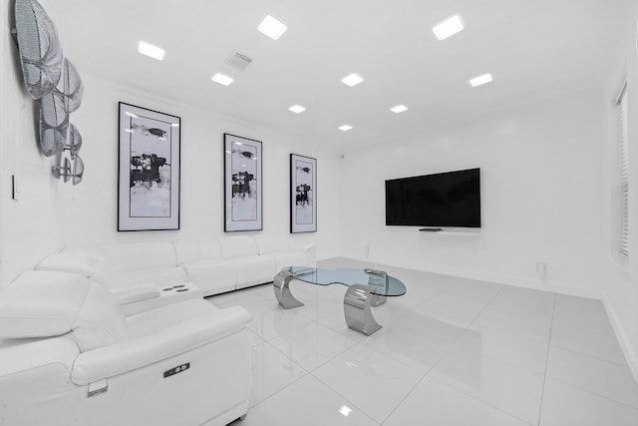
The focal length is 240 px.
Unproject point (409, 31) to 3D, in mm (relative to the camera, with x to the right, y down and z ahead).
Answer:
(921, -1851, 2477)

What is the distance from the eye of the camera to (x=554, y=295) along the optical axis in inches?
141

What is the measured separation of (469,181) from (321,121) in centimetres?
305

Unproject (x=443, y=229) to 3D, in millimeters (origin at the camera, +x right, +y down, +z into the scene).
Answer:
(2479, 339, 4848)

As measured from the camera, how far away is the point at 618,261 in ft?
8.29

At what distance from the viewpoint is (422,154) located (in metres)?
5.32

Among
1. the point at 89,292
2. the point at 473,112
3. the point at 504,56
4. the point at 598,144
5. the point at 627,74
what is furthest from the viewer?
the point at 473,112

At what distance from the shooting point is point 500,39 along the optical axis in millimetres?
2568

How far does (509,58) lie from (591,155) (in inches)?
79.9

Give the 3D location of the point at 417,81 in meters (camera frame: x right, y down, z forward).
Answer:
(1.39, -1.86, 3.44)

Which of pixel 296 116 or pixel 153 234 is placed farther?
pixel 296 116

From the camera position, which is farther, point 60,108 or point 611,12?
point 611,12

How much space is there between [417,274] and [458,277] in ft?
2.36

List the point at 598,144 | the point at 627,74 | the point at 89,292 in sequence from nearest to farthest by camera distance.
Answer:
the point at 89,292, the point at 627,74, the point at 598,144

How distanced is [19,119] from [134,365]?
160 cm

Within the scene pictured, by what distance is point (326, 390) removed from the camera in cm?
165

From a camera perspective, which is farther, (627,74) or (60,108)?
(627,74)

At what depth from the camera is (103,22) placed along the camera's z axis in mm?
2377

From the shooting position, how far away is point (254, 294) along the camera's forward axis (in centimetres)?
369

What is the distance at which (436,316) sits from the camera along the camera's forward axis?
9.32 feet

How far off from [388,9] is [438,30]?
2.03 ft

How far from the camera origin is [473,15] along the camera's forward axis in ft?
7.44

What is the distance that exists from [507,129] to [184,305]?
540cm
